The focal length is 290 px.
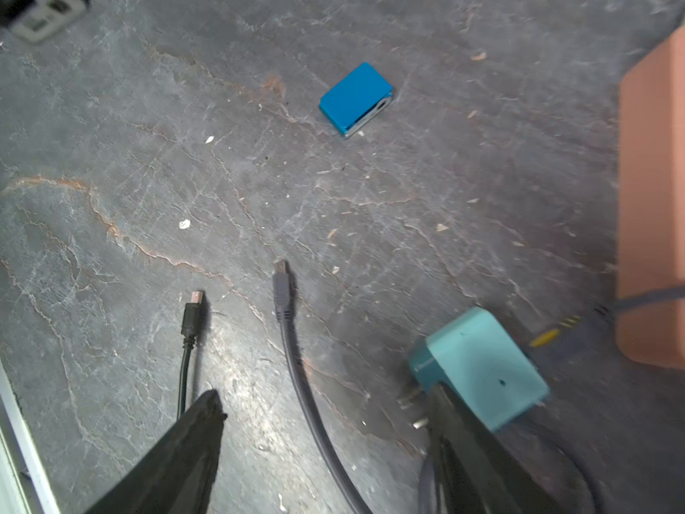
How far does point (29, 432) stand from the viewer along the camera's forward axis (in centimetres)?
17.1

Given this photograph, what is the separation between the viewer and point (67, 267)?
18.8 cm

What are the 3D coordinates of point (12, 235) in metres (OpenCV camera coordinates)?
(-0.248, -0.015, 0.196)

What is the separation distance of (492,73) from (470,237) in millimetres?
105

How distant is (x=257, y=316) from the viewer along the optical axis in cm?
17.6

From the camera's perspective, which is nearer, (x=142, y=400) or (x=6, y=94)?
(x=142, y=400)

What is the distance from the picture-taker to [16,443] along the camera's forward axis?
0.171 m

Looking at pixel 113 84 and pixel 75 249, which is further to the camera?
pixel 113 84

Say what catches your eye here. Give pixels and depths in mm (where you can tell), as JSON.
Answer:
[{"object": "light teal charger", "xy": [481, 369], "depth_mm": 138}, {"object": "black cable plug", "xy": [193, 312]}]

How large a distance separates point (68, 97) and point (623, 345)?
0.405 meters

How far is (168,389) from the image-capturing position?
170mm

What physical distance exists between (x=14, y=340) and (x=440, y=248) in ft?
0.955

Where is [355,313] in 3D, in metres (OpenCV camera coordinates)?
(0.007, 0.031, 0.174)

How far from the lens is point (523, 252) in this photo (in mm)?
175

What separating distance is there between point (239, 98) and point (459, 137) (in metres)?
0.155

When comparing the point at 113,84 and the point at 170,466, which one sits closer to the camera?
the point at 170,466

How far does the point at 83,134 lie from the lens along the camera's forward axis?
0.206 meters

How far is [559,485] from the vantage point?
6.10 inches
